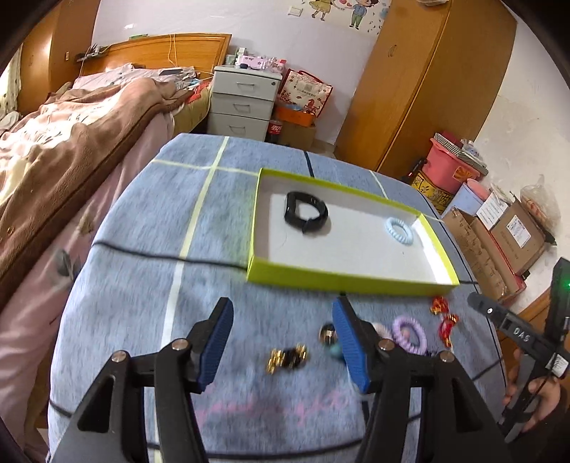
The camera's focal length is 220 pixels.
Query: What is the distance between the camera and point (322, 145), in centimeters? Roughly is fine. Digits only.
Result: 173
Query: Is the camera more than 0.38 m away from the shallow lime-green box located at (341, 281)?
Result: No
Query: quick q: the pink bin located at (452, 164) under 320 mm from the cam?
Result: No
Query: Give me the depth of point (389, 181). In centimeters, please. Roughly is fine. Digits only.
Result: 44
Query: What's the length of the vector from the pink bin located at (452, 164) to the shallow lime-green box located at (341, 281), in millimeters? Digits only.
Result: 1069
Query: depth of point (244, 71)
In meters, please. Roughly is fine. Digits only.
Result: 0.92
